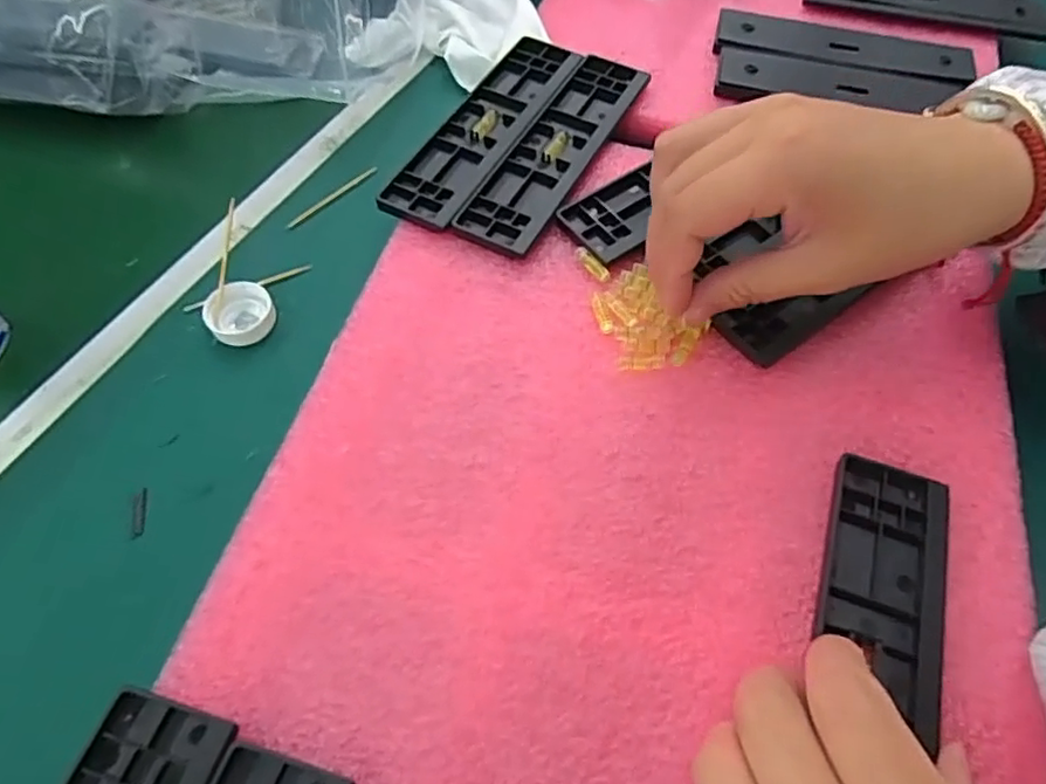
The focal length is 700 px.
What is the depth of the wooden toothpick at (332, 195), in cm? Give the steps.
Edges: (287, 228), (376, 168)
Physical size: about 6.0 cm
Size in the image = sqrt((376 - 287)^2 + (228 - 168)^2) = 107 px
Depth = focal length * physical size / size in the image = 700 * 6.0 / 107 = 39.3 cm
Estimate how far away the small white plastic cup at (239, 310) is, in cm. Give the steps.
Edges: (201, 314), (277, 314)
Physical size: about 3.7 cm
Size in the image = 277 - 201 = 76 px
Depth = focal length * physical size / size in the image = 700 * 3.7 / 76 = 34.1 cm
